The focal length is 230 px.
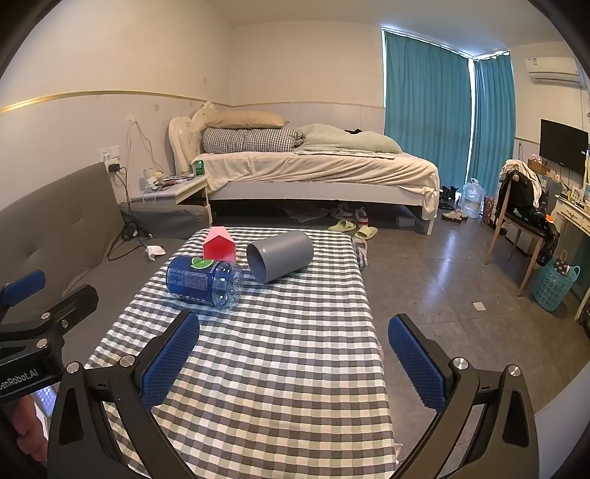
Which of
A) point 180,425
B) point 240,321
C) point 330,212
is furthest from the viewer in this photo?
point 330,212

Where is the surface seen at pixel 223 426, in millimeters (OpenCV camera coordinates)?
(-71, 179, 167)

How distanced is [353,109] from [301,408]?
127.10 inches

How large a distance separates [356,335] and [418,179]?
5.289 feet

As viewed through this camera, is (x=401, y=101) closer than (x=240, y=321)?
No

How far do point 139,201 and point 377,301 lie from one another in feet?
4.919

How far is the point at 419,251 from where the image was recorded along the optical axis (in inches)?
58.20

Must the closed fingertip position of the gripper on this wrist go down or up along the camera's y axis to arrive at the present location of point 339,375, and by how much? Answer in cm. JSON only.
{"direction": "down", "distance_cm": 10.9}

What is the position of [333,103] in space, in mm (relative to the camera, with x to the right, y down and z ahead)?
(517, -1928, 2574)

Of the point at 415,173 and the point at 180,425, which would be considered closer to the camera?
the point at 180,425

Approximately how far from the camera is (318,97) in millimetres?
2556

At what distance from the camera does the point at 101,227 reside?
32.13 inches

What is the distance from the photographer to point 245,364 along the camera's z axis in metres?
0.242

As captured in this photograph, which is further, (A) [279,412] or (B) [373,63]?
(B) [373,63]

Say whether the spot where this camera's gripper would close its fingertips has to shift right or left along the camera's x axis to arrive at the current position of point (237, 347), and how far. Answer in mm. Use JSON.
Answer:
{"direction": "left", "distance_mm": 74}

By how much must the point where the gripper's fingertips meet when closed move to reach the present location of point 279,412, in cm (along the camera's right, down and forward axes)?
(-1.7, 13.1, 5.8)

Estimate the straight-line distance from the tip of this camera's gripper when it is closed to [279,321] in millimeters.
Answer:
191

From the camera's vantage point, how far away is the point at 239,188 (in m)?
1.662

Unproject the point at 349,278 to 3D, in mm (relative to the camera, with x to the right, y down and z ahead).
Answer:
(95, 54, 391)

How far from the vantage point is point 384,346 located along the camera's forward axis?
81.6cm

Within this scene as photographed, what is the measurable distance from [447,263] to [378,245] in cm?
53.7

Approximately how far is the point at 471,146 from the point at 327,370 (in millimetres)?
3944

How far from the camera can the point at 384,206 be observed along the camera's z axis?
2074 mm

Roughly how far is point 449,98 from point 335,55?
1.776m

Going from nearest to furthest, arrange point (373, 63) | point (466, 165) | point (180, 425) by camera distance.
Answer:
point (180, 425) < point (373, 63) < point (466, 165)

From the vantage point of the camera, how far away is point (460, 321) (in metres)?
0.869

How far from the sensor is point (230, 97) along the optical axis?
2.575 meters
